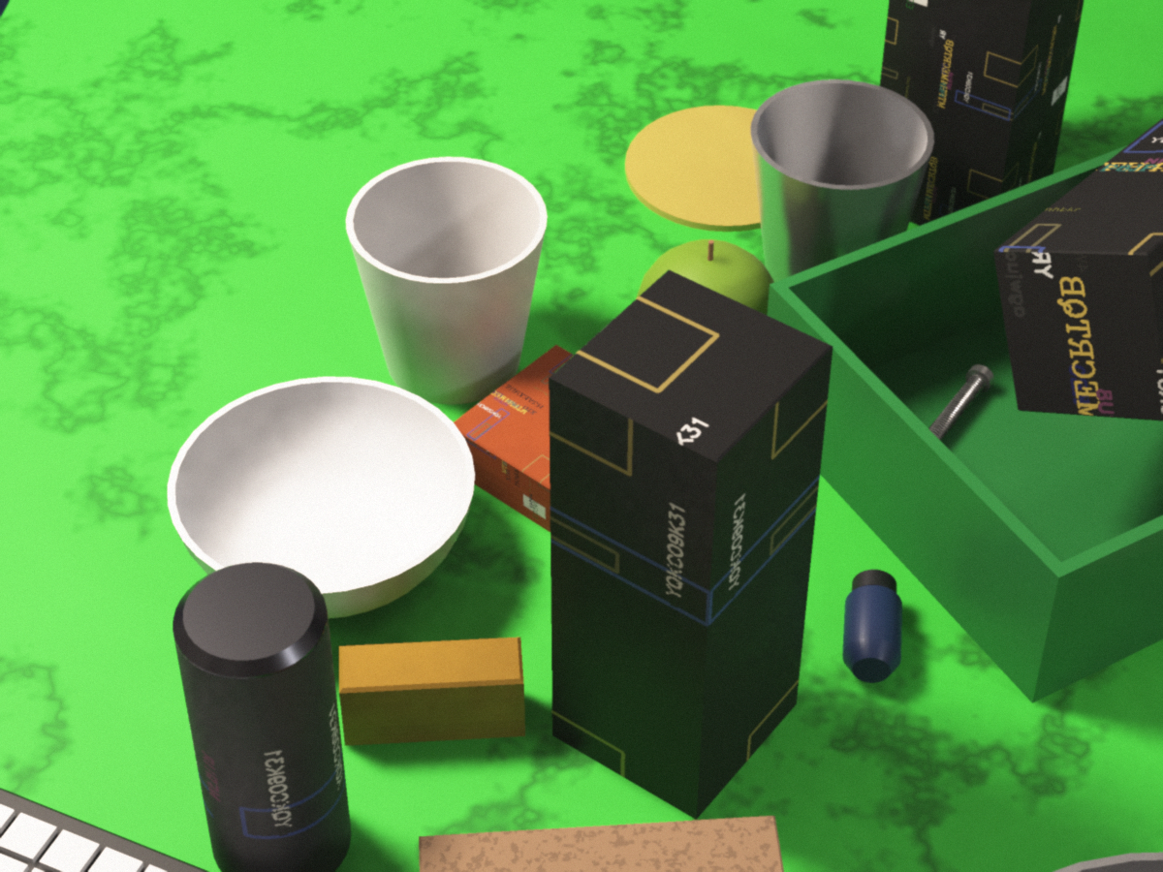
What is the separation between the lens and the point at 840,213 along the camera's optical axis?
1059 mm

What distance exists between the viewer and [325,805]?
0.85 meters

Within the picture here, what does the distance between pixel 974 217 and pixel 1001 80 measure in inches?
2.94

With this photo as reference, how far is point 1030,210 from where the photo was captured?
1.08 m

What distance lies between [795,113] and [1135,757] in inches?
13.89

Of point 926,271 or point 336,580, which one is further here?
point 926,271

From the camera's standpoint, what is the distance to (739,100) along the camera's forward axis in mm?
1245

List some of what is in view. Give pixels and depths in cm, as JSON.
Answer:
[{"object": "can", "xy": [264, 719], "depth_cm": 80.4}, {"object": "cup", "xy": [835, 152], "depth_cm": 112.6}]

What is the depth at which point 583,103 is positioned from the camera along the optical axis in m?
1.24

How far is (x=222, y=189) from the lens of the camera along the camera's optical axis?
3.901 feet

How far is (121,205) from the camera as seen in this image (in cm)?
117.9

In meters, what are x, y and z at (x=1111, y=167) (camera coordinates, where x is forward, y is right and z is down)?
(1.018, 0.230, -0.117)

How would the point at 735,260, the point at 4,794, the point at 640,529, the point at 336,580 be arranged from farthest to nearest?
1. the point at 735,260
2. the point at 336,580
3. the point at 4,794
4. the point at 640,529

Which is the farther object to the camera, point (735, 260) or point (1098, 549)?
point (735, 260)

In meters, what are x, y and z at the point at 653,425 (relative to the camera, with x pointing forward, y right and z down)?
(0.782, 0.024, -0.003)

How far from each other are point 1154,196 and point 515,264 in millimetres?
271

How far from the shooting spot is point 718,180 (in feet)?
3.90

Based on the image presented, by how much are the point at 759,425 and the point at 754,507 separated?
0.131ft
